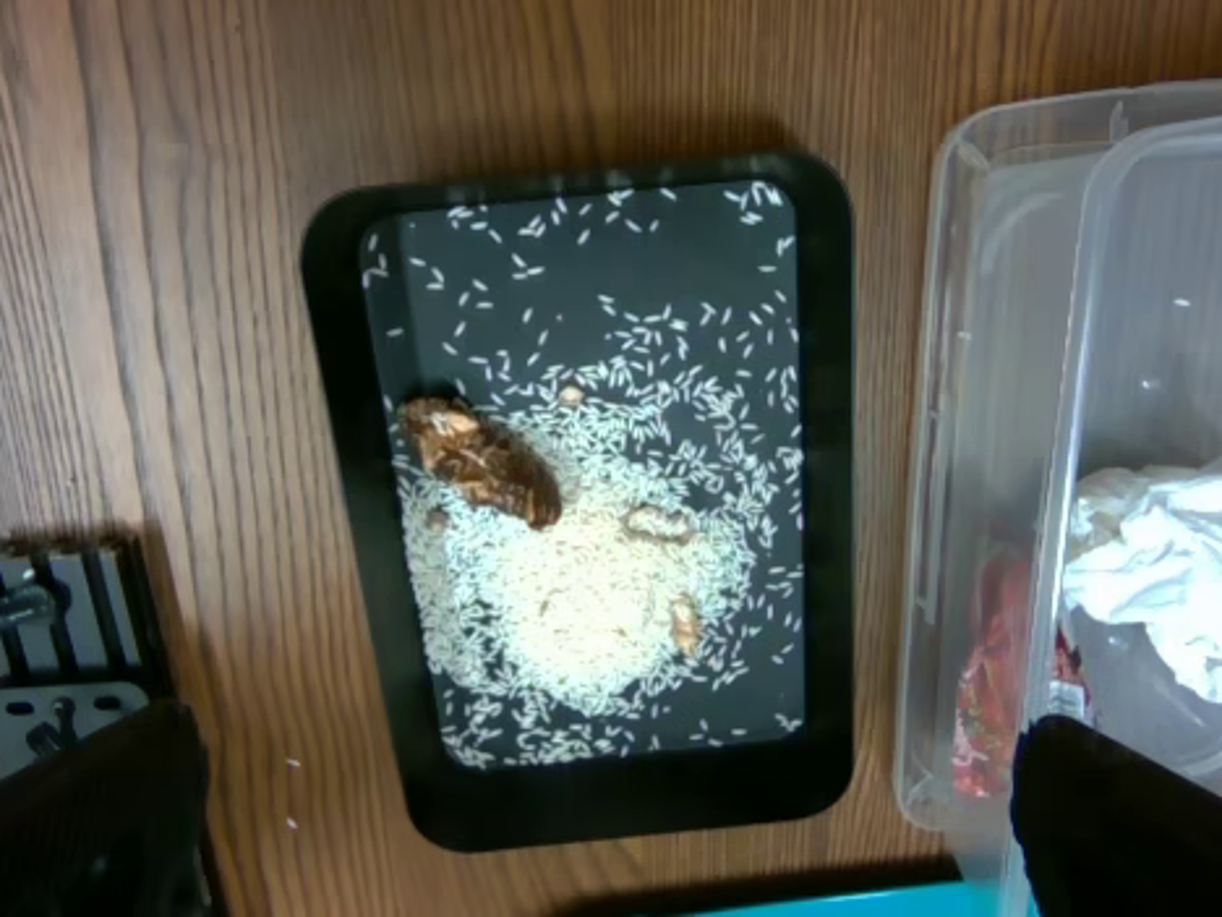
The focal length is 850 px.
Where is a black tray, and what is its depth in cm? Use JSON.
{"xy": [758, 782], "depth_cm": 39.4}
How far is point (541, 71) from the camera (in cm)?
30.3
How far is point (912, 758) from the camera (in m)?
0.398
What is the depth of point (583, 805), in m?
0.391
